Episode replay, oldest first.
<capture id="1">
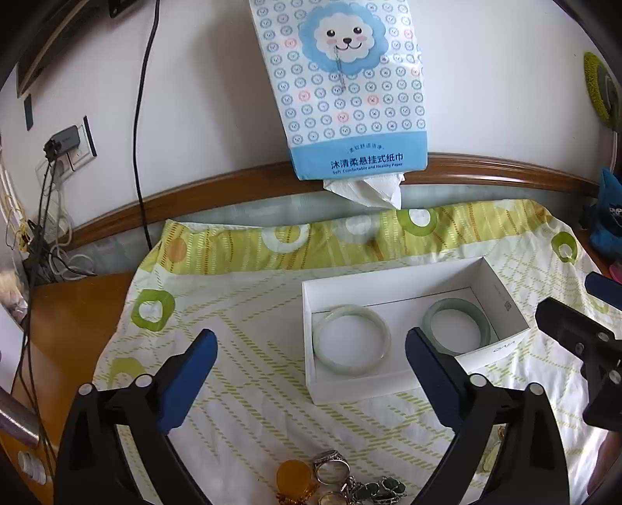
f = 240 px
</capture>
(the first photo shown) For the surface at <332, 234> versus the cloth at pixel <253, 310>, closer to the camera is the cloth at pixel <253, 310>.
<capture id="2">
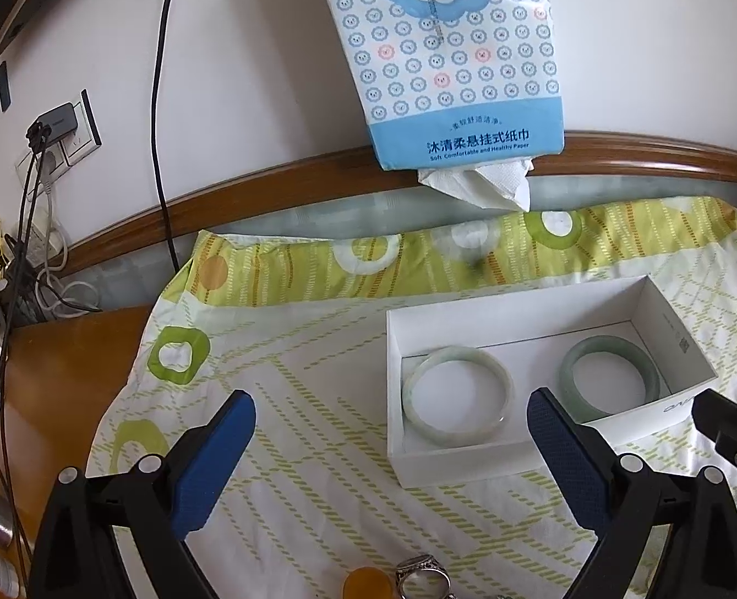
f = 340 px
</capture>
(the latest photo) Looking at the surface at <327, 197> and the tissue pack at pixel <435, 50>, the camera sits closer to the tissue pack at pixel <435, 50>.
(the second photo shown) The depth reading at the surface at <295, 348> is 25.4 cm.
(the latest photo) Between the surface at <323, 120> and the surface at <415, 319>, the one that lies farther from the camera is the surface at <323, 120>.
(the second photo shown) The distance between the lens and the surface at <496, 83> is 18.7 cm.
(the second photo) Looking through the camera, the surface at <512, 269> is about 27.5 cm away.
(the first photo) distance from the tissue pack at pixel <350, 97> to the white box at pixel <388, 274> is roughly 17.0 cm
